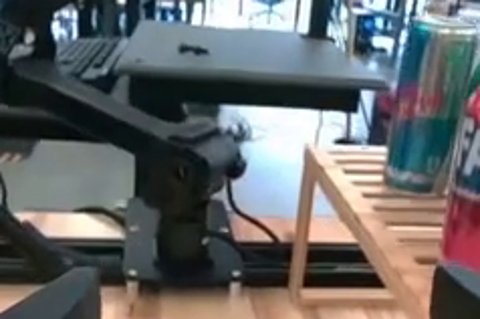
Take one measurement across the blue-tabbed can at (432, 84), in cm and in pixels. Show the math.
Actual span: about 13.1 cm
Opposite edges: (413, 190), (444, 19)
Span in pixels = sqrt((444 - 413)^2 + (190 - 19)^2) = 174 px
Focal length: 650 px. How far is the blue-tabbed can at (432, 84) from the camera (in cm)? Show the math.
Distance from the camera = focal length * actual span / span in pixels = 650 * 13.1 / 174 = 48.9 cm
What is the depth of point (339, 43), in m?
1.413
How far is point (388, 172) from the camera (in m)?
0.523
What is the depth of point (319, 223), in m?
0.812
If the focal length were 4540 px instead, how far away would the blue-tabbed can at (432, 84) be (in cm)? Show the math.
Distance from the camera = focal length * actual span / span in pixels = 4540 * 13.1 / 174 = 341.8 cm
